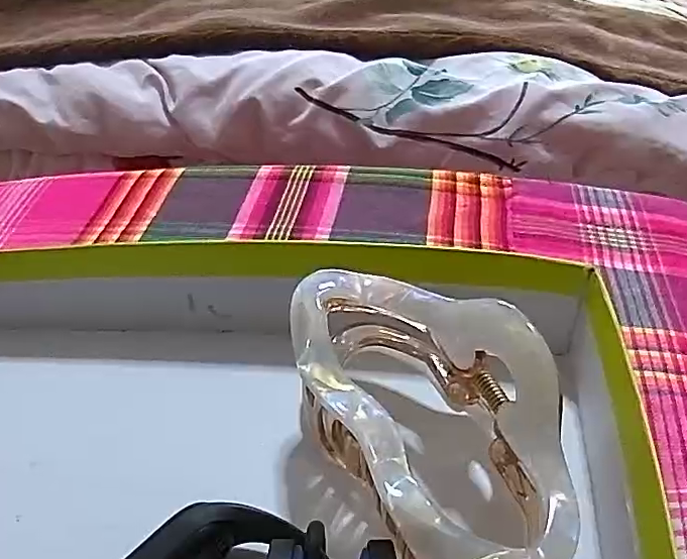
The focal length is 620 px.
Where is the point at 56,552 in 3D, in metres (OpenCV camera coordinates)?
(-0.073, 0.066, 0.134)

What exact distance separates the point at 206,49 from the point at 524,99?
30.0cm

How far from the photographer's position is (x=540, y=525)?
0.356 feet

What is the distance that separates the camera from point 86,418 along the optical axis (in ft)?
0.549

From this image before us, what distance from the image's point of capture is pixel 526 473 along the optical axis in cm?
11.8

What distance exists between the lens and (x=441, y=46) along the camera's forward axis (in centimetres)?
55.7

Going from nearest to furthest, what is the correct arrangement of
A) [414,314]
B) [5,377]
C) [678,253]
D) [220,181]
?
[414,314] → [5,377] → [678,253] → [220,181]

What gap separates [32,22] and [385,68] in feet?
1.524

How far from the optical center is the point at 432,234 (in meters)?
0.235

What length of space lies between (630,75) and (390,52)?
23.5 centimetres

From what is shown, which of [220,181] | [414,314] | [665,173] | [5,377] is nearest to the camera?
[414,314]

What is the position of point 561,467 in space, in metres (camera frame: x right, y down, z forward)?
(0.044, 0.036, 0.115)

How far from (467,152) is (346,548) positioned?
0.399m

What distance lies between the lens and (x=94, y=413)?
169 mm

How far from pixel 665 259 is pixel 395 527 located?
178 millimetres

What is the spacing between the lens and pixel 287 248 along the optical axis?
17.7 cm

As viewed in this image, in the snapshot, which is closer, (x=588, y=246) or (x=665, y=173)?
(x=588, y=246)

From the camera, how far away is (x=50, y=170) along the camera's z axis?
0.573 metres

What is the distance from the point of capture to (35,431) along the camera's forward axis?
0.164 m

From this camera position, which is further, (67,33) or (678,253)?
(67,33)

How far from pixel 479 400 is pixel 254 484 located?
60 millimetres

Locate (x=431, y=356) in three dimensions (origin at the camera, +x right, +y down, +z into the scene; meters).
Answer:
(0.020, 0.018, 0.144)
